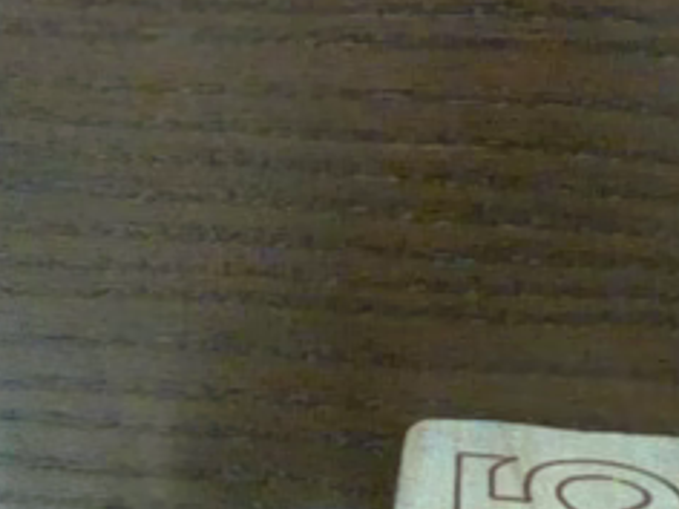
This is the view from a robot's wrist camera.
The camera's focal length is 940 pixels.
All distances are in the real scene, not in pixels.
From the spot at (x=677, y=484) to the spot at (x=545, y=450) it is 12 millimetres.
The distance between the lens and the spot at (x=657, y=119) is 82 millimetres.
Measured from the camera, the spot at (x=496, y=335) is 88 millimetres away.
